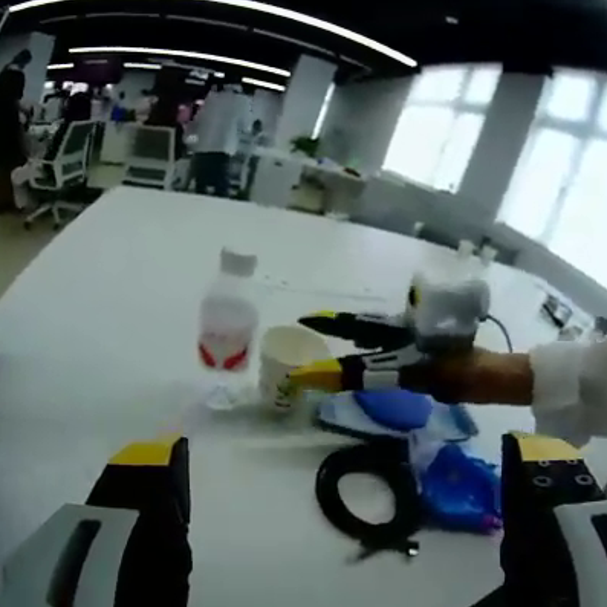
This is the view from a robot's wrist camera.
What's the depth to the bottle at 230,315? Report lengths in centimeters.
roughly 26.5cm

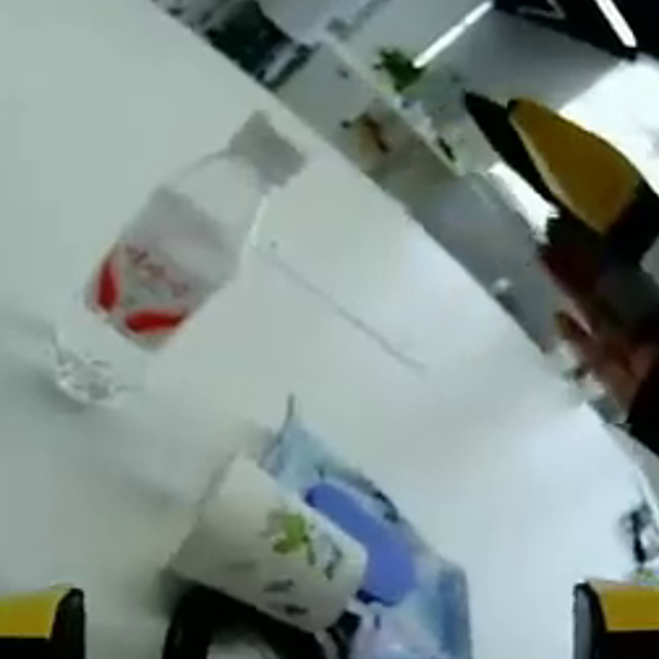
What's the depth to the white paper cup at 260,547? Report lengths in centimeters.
roughly 22.9cm

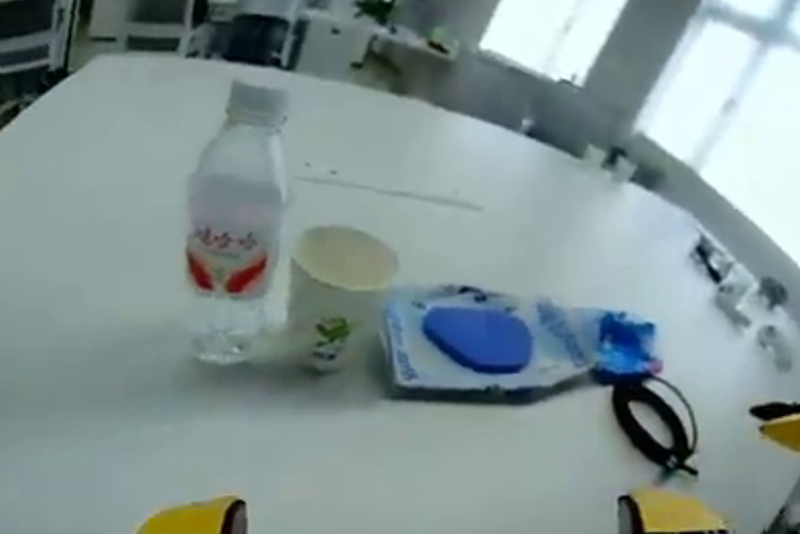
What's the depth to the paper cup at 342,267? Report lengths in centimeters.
roughly 27.8cm

